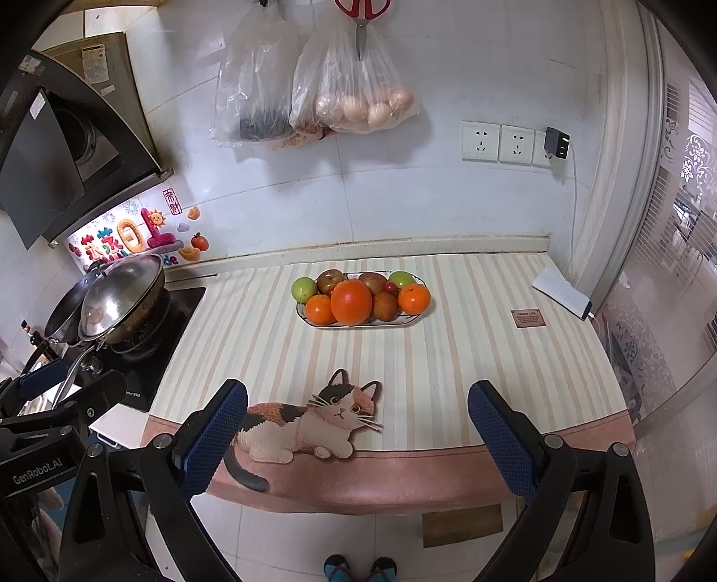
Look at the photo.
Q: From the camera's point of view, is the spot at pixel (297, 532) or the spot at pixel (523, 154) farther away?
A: The more distant is the spot at pixel (297, 532).
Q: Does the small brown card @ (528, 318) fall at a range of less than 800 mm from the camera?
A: yes
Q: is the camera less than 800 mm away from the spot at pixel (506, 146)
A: yes
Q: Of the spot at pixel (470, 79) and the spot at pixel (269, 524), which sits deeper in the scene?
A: The spot at pixel (269, 524), it's more distant.
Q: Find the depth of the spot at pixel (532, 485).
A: It's about 58 mm away.
